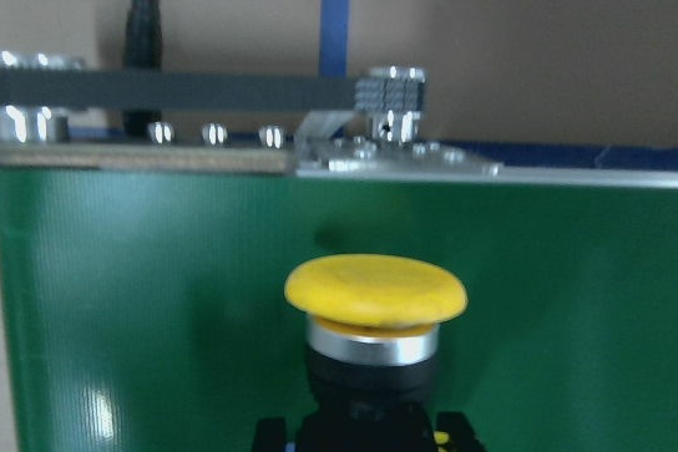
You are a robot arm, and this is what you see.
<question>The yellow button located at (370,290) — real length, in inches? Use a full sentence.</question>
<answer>Taking its longest dimension, the yellow button located at (370,290) measures about 1.7 inches.</answer>
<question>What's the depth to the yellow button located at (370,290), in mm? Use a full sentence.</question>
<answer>From the viewpoint of this photo, the yellow button located at (370,290) is 134 millimetres away.</answer>
